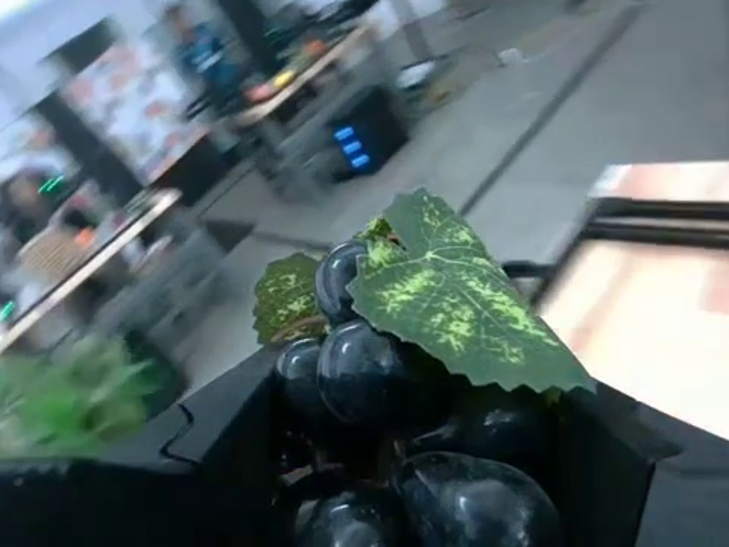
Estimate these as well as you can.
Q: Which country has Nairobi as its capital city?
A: Kenya
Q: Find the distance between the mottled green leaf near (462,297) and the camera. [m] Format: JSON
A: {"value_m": 0.09}
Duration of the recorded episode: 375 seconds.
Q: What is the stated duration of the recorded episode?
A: 375 seconds
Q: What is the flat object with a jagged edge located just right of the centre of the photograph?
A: A leaf
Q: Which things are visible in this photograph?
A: The photograph shows dark, glossy grape-like objects, mottled green leaves, black gripper parts, and a blurred room with tables, people and a dark box with glowing blue bars.
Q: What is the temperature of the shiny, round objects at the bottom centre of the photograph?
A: Their temperature cannot be determined from the photograph.
